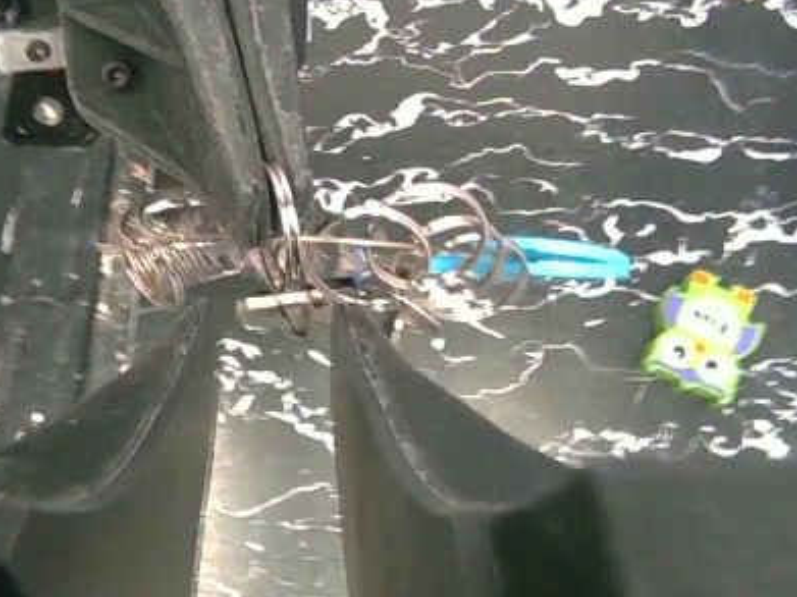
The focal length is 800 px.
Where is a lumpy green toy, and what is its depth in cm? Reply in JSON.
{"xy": [710, 331], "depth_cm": 46.2}
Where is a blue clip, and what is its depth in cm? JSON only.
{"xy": [551, 257], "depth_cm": 50.2}
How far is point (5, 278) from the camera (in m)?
0.55
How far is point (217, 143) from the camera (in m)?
0.14
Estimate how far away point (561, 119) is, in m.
0.53
